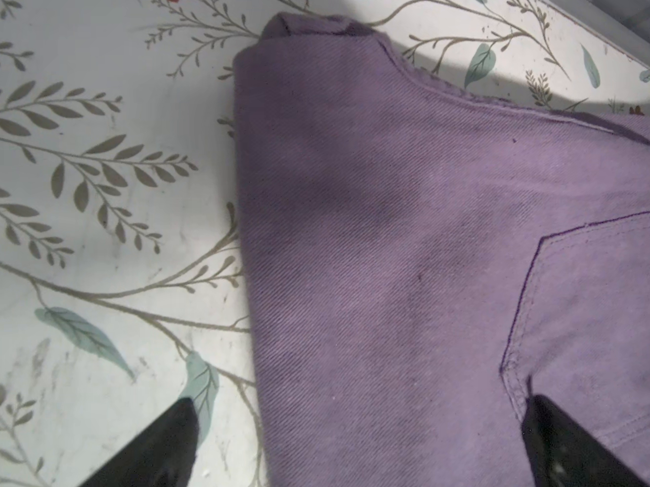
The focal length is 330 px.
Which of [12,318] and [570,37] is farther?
[570,37]

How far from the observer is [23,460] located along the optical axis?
0.136 meters

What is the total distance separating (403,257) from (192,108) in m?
0.110

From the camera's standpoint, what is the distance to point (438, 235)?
15.2 cm

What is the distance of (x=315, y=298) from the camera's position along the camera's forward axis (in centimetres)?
14.0

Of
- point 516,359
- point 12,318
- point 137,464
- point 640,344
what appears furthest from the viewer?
point 640,344

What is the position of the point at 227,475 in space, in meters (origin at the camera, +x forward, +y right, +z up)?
(0.153, -0.041, -0.093)

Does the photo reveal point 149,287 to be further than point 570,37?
No

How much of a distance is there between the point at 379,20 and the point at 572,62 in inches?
5.73

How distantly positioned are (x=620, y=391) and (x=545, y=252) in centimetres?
9.9

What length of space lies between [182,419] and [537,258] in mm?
169

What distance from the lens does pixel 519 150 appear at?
15.4 cm

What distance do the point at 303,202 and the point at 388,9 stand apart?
0.117 meters

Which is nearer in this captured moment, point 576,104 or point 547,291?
point 547,291

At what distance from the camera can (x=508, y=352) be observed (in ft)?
0.539

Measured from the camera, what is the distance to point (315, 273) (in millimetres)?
139

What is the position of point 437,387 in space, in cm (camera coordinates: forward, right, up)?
(15.2, 5.3, -6.2)

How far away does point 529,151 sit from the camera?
0.510ft

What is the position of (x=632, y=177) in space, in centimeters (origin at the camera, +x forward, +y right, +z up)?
(17.7, 18.4, 3.7)

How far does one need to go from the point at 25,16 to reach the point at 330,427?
0.631 ft

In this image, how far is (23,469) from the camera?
13.6 centimetres

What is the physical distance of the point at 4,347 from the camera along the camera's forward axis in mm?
134

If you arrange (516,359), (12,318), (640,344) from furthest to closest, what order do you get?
(640,344) > (516,359) > (12,318)
